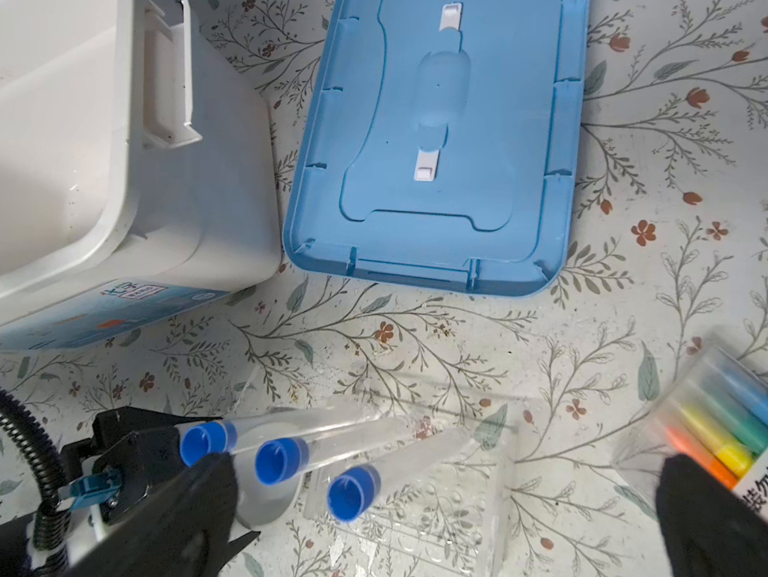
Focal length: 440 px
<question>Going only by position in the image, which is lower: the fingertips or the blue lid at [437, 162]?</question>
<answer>The fingertips are lower in the image.</answer>
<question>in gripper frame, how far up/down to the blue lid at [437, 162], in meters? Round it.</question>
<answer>You'd move 0.03 metres down.</answer>
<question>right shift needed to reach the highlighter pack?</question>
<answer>Yes.</answer>
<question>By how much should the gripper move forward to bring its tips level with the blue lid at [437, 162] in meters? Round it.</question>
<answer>Estimated 0.29 metres.</answer>
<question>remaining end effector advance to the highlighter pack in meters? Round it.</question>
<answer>Looks like 0.12 metres.</answer>
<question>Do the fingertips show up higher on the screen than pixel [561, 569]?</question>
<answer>Yes.</answer>
